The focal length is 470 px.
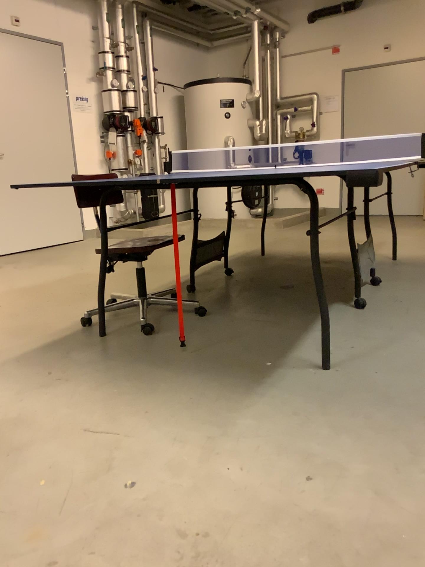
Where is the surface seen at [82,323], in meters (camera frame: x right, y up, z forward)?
(-0.68, -0.24, 2.45)

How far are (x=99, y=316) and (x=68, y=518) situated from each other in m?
1.30

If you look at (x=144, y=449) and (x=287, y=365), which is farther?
(x=287, y=365)

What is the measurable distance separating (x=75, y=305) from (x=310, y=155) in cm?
164

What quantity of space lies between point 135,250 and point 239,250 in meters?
1.95

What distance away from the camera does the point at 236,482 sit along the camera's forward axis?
1.18 meters

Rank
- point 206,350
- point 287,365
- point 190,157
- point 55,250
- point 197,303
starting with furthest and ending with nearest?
point 55,250
point 190,157
point 197,303
point 206,350
point 287,365

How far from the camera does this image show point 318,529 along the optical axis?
1.02m

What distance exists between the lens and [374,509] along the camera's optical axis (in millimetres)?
1065

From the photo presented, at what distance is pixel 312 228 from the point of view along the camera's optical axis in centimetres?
180

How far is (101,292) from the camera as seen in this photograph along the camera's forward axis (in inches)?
90.4

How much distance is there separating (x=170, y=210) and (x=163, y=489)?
160 cm

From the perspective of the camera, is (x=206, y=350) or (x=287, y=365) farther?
(x=206, y=350)

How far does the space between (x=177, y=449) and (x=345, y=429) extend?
1.63 feet

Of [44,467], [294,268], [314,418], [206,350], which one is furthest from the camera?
[294,268]

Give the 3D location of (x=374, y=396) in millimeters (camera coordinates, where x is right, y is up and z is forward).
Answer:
(545, -400, 1575)

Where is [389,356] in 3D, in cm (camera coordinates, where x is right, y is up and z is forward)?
(71, -32, 188)

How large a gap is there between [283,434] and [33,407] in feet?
2.82

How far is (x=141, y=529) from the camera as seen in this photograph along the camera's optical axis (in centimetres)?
104

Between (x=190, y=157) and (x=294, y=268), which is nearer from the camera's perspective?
(x=190, y=157)

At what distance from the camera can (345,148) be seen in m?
2.61

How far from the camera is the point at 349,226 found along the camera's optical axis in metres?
2.53

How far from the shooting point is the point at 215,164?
9.98ft
